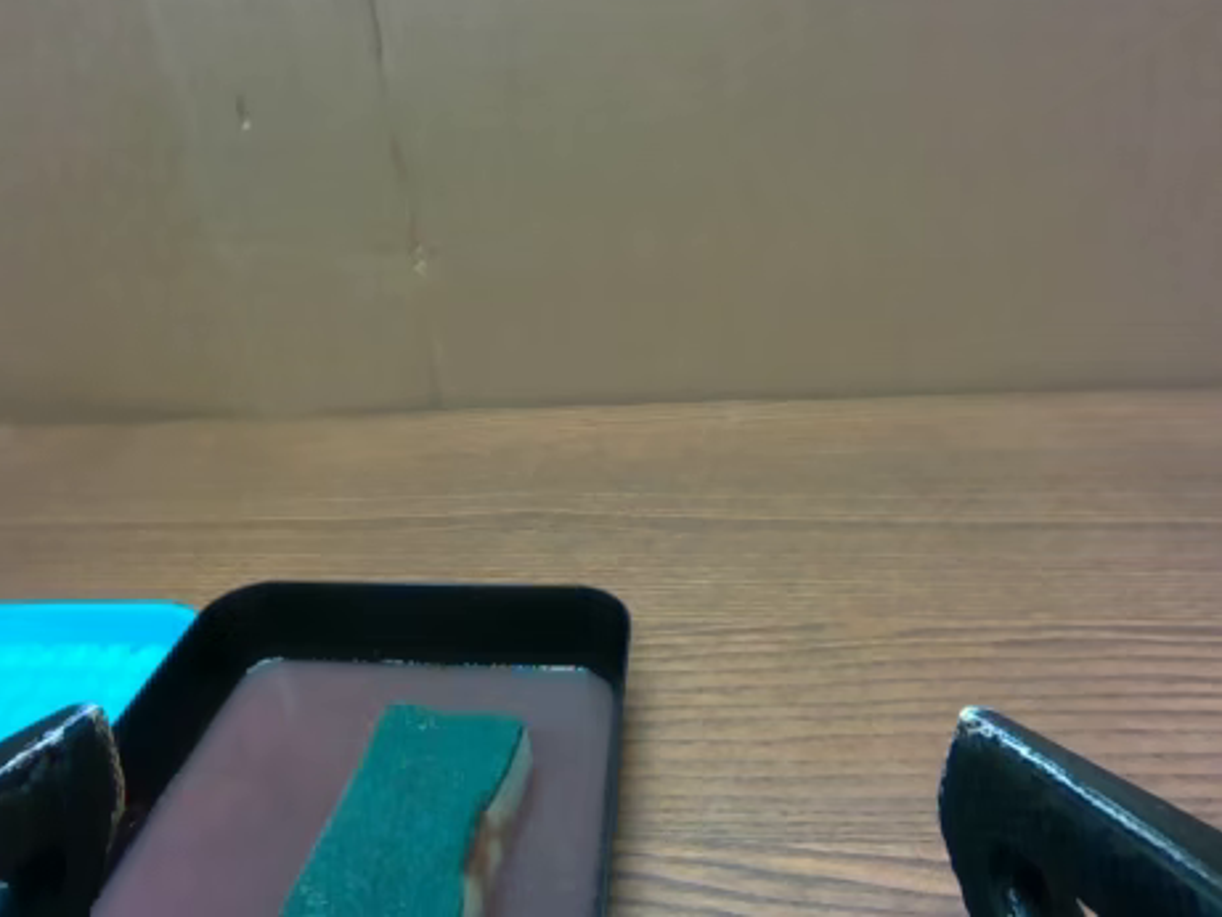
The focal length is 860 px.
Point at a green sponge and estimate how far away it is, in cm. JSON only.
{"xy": [406, 854], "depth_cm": 26.4}
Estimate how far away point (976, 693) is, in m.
0.341
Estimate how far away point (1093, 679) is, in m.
0.340
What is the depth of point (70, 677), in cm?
40.6
